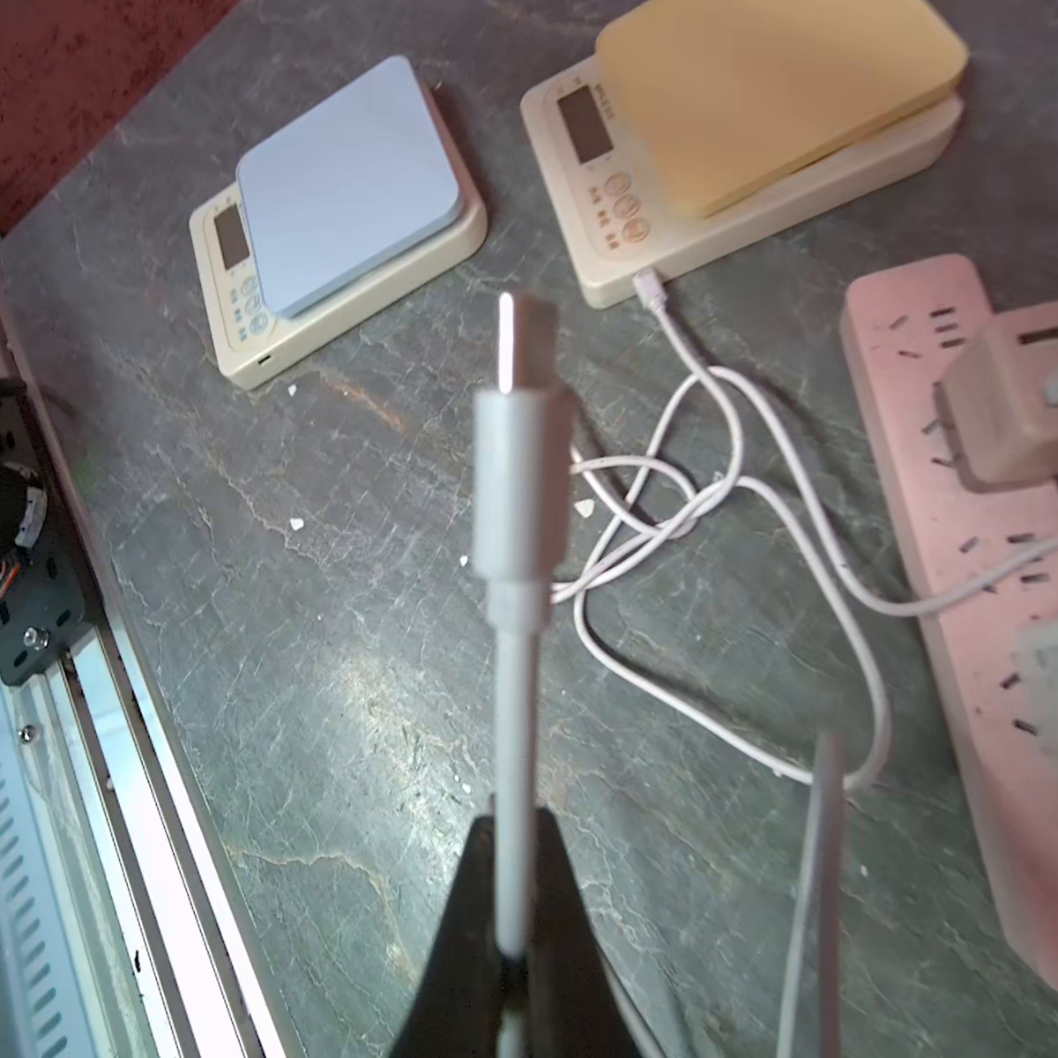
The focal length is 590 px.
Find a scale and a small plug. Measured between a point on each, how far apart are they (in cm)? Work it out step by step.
Scale: pixel (351, 207), depth ≈ 33.4 cm
Small plug: pixel (1015, 438), depth ≈ 17.4 cm
Gap in the image plane ≈ 27.3 cm
Depth gap = 33.4 − 17.4 = 16.0 cm
Distance = √(gap in the image plane² + depth gap²) = √(27.3² + 16.0²) = 31.6 cm
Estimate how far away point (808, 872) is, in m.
0.208
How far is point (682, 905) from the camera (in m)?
0.224
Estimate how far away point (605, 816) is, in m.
0.240
